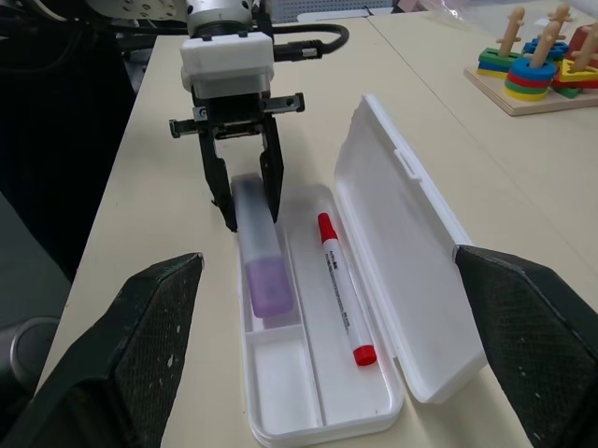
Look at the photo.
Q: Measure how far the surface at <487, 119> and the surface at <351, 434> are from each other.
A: 389 mm
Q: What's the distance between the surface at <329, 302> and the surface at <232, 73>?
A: 157 mm
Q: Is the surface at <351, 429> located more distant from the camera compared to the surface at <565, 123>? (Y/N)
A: N
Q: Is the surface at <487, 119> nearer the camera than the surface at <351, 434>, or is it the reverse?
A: the surface at <351, 434>
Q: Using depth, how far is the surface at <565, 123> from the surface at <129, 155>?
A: 490 mm
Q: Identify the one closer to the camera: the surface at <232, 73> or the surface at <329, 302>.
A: the surface at <232, 73>
